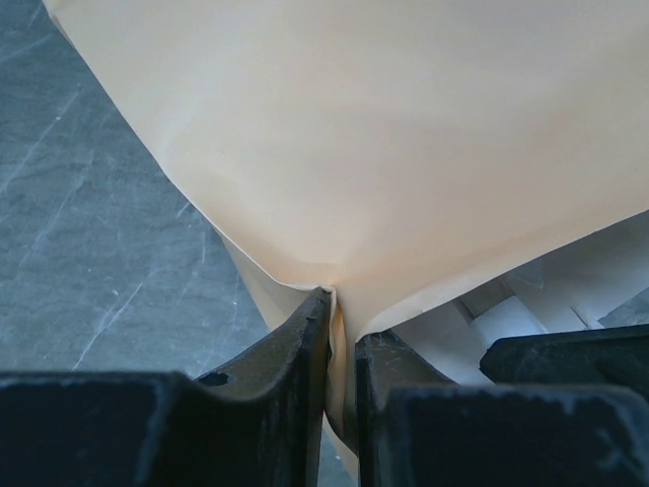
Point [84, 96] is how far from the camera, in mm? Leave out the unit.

297

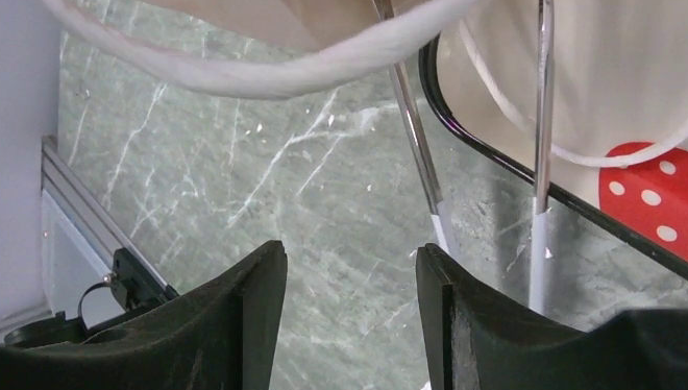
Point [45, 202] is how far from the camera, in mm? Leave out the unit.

611

